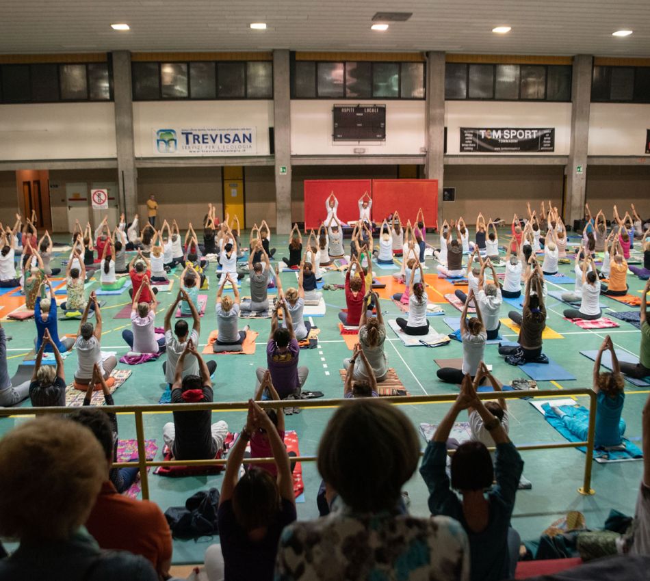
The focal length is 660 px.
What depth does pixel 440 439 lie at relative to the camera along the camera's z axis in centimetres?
354

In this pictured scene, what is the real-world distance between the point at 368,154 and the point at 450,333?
1801cm

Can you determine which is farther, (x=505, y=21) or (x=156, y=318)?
(x=505, y=21)

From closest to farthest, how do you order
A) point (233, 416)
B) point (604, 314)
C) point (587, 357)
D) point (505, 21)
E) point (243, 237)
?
1. point (233, 416)
2. point (587, 357)
3. point (604, 314)
4. point (505, 21)
5. point (243, 237)

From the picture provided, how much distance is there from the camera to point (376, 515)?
7.92ft

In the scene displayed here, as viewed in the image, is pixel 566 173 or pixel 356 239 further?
pixel 566 173

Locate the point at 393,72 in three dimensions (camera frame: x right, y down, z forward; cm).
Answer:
(312, -990, 3019)

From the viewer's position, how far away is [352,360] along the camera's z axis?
7.34 metres

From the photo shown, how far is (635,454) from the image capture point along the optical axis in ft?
26.5

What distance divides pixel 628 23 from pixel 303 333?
18.8 meters

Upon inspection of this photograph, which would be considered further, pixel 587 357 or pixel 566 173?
pixel 566 173

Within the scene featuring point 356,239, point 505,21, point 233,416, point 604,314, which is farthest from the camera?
point 505,21

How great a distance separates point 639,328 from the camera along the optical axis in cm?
1427

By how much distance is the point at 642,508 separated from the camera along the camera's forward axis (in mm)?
3354

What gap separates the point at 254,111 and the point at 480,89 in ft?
34.6

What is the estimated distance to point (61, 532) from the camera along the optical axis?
2334mm

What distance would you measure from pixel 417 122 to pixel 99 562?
1182 inches

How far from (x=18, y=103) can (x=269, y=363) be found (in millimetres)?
25064

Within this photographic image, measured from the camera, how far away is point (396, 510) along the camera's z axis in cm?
245

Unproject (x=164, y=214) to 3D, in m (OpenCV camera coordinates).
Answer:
(-7.90, -3.76, 32.72)

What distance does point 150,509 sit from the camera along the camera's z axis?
3713 mm

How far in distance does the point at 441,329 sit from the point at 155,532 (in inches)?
438

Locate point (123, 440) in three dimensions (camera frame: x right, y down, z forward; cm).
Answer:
(-261, 195, 862)
